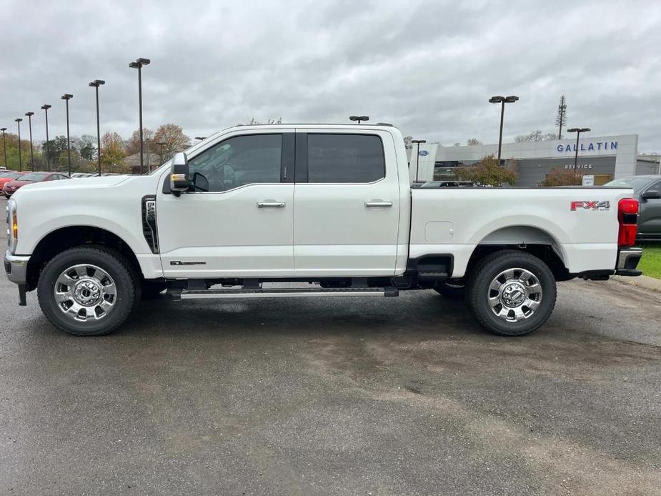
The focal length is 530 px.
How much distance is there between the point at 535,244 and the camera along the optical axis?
5.89 metres

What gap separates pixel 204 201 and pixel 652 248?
435 inches

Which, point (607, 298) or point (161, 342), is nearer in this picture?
point (161, 342)

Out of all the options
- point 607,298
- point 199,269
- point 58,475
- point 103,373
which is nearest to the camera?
point 58,475

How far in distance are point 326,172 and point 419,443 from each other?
115 inches

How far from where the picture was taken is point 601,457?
128 inches

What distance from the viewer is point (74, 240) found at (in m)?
5.62

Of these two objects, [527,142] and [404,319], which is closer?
[404,319]

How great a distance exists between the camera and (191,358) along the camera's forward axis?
193 inches

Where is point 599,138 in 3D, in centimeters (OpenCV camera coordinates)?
(2719, -1110, 5403)

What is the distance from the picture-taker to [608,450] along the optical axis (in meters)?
3.35

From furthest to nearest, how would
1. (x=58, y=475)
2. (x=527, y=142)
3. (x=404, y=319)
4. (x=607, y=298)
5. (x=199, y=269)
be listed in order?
(x=527, y=142), (x=607, y=298), (x=404, y=319), (x=199, y=269), (x=58, y=475)

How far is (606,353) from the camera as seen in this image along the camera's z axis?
521 cm

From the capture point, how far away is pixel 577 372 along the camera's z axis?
15.4 ft

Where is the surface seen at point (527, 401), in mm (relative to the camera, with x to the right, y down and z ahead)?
(1498, 1164, 4055)

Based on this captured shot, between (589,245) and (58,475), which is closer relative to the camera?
(58,475)

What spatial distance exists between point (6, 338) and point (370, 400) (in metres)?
3.79

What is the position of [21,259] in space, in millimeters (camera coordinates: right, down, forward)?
(-3022, 115, 5227)

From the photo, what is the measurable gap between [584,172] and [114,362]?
57.2 metres

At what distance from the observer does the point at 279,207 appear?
17.2 ft

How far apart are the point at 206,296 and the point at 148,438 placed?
2.01 meters

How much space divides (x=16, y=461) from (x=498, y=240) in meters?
4.64

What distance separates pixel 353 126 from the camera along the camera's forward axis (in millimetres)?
5578
